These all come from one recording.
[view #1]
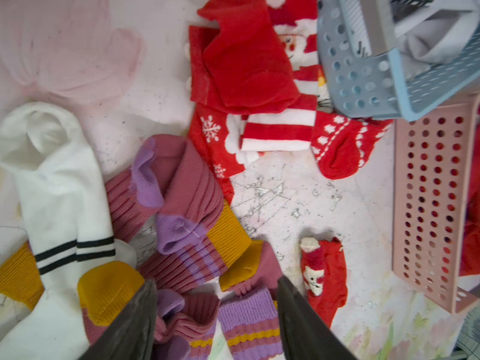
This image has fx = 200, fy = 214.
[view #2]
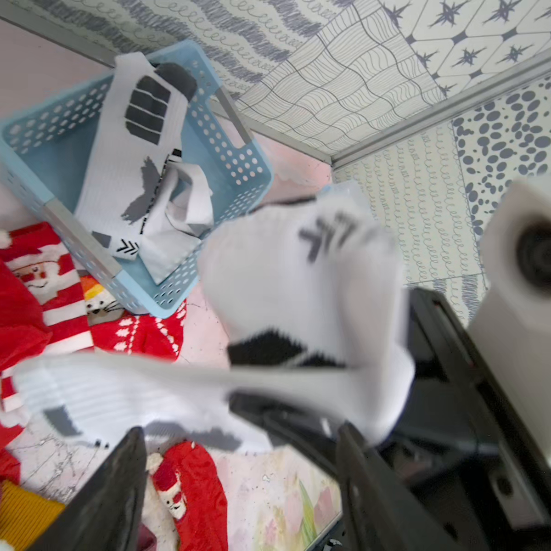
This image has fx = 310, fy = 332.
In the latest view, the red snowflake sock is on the left.
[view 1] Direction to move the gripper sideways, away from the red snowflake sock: left.
